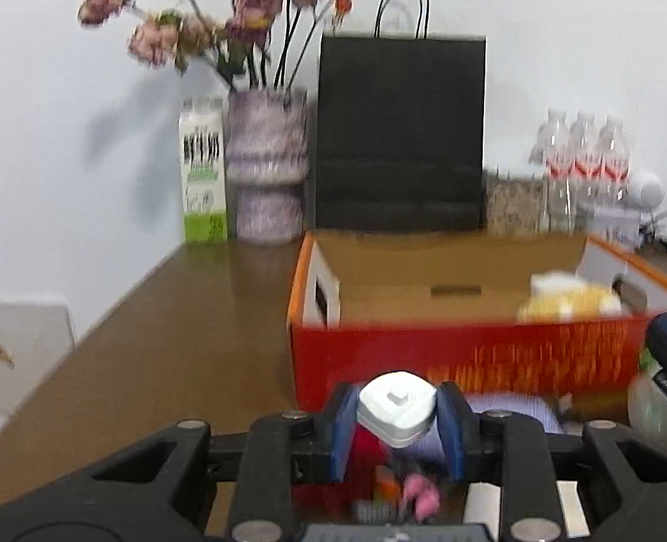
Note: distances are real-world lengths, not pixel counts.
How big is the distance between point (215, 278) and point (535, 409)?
45.3cm

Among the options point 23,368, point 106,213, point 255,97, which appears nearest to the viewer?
point 255,97

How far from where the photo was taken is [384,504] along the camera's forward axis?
0.741 feet

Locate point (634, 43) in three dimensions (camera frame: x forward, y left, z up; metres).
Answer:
(0.703, -0.562, 0.447)

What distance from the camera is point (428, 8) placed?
2.374 ft

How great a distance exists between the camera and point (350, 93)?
0.683m

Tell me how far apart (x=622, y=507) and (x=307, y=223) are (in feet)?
2.505

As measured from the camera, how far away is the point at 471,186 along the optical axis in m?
0.705

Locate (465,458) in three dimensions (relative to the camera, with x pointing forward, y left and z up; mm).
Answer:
(94, -27, -40)

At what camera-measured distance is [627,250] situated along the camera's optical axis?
692 mm

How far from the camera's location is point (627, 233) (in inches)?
27.27

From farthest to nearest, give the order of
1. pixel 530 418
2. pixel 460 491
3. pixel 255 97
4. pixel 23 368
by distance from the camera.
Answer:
pixel 23 368 → pixel 255 97 → pixel 460 491 → pixel 530 418

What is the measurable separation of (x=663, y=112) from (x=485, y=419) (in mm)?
951

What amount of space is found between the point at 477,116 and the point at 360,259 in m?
0.324

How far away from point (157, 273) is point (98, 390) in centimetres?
29.2

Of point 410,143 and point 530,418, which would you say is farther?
point 410,143

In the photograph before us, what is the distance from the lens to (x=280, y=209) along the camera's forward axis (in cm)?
74.5

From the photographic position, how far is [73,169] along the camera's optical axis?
2.779 feet

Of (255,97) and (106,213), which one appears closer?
(255,97)

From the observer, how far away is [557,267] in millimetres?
520

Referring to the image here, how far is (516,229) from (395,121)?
262 mm

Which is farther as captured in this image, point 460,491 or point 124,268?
point 124,268

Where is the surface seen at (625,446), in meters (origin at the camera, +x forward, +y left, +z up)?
(0.078, -0.058, -0.036)
